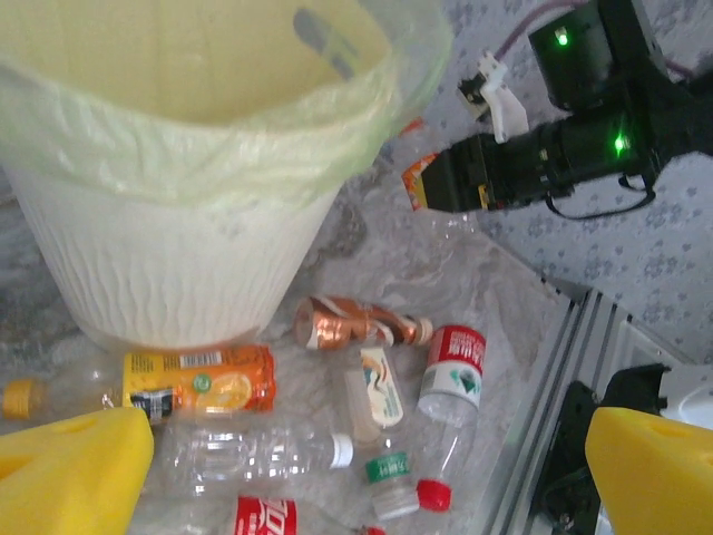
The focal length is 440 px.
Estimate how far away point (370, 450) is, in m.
0.426
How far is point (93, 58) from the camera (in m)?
0.357
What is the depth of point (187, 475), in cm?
32.5
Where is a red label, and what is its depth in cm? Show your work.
Location: (261, 517)
Edges: (236, 516), (296, 516)
Span in pixels = 296 - 236 = 60 px
Real span ≈ 4.4 cm
Depth = focal length · real span / span in pixels = 440 · 4.4 / 60 = 32.3 cm
